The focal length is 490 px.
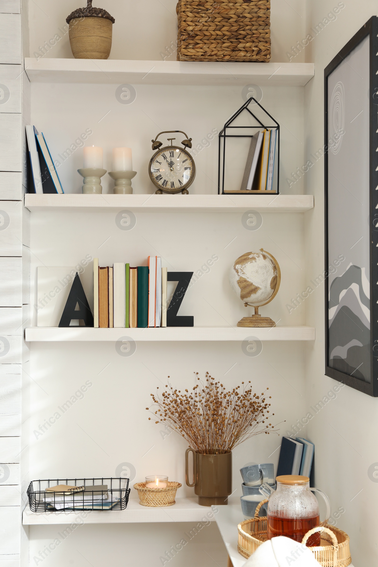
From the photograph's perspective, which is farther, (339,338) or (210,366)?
(210,366)

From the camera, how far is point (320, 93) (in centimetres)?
177

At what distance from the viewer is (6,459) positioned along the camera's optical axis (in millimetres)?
1744

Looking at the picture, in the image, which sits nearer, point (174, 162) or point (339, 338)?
point (339, 338)

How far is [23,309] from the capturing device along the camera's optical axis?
5.84 feet

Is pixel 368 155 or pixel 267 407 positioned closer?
pixel 368 155

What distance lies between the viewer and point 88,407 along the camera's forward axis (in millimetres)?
1930

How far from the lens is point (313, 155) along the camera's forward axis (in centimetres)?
186

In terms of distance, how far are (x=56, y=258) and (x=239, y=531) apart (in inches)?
46.4

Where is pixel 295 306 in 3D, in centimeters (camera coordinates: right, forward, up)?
(43, 198, -9)

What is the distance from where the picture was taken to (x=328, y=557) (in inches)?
47.4

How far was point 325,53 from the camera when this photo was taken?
1721 mm

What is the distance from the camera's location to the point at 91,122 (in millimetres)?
1954

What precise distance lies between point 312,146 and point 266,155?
189 mm

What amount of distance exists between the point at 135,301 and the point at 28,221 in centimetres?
52

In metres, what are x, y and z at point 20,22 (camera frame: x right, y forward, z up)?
(-0.61, 1.76, 0.94)

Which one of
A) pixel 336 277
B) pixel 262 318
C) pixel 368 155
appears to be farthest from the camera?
pixel 262 318

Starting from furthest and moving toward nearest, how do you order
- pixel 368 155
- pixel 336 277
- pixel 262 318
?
pixel 262 318, pixel 336 277, pixel 368 155

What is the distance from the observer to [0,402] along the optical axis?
1750mm

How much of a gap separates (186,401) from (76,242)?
76 centimetres

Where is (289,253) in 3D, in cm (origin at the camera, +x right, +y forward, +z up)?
(41, 199, 12)

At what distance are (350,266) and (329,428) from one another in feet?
1.94

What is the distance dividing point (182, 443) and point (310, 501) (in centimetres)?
77
